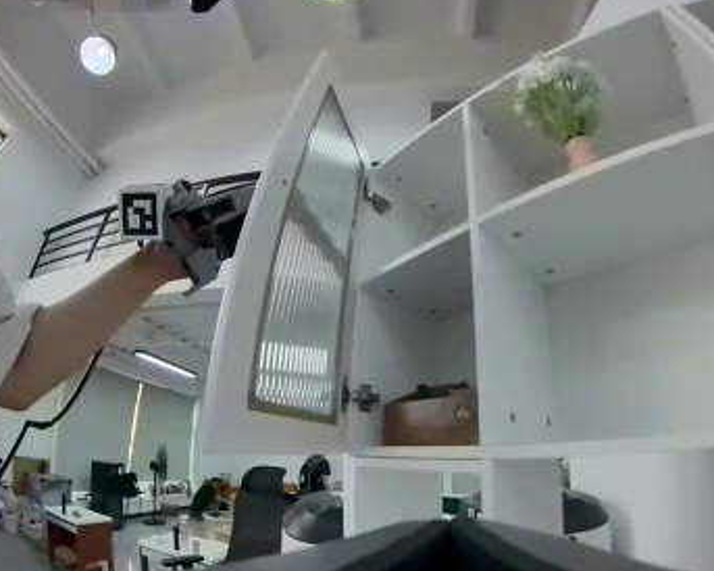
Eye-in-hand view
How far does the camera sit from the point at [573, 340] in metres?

0.454 m.

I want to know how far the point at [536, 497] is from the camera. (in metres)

0.303 m.

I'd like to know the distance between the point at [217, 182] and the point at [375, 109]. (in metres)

1.751 m.

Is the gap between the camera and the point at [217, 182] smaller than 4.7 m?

Yes.

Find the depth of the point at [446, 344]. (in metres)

0.684 m.

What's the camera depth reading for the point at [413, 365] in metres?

0.642 m.

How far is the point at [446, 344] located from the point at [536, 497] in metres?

0.408 m.

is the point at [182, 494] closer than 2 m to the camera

No.

